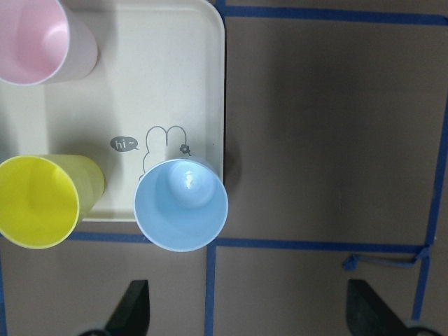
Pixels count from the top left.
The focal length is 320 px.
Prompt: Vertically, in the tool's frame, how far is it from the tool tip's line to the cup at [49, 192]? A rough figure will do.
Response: Up by 2 centimetres.

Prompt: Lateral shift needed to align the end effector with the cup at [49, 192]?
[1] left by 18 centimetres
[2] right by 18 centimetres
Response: [1]

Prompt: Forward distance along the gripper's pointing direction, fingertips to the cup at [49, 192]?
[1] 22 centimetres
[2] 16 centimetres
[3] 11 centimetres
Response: [2]

